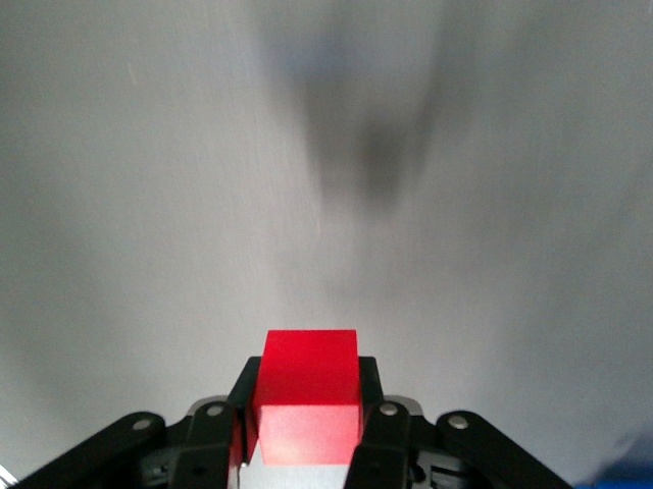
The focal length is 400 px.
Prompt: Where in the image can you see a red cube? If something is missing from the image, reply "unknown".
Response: column 309, row 393

